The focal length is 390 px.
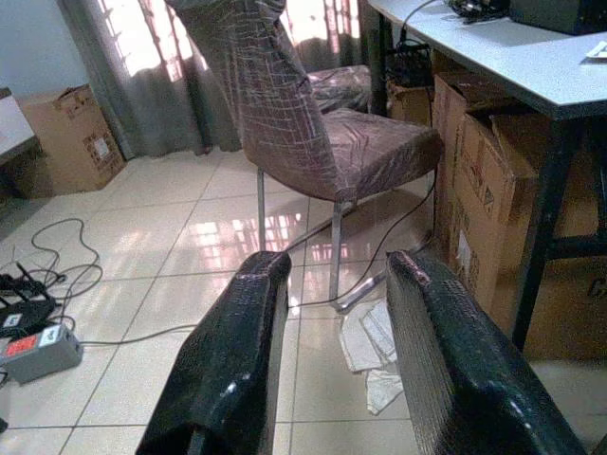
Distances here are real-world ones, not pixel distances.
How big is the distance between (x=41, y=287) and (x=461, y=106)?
146.1 centimetres

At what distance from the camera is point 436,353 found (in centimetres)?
6.4

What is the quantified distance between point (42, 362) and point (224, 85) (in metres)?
0.904

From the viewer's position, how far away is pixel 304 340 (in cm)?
103.3

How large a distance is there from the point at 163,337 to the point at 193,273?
0.262 meters

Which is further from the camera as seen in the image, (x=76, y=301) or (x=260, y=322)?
(x=76, y=301)

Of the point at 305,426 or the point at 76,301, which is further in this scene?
the point at 76,301

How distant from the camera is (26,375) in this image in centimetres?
105.8

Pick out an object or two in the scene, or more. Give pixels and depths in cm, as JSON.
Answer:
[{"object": "chair", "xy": [313, 133], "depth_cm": 78.4}]

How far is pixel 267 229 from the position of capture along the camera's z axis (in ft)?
4.767

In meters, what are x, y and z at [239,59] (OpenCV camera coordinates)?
(-0.125, -0.316, 0.713)

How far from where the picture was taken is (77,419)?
3.139ft

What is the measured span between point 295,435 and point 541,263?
0.629 metres

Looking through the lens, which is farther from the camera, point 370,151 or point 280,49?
point 370,151

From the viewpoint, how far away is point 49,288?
1.387m

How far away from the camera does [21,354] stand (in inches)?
40.34

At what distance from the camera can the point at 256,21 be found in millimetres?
637

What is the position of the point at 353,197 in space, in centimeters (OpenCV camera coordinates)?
(11.0, -7.2, 90.5)
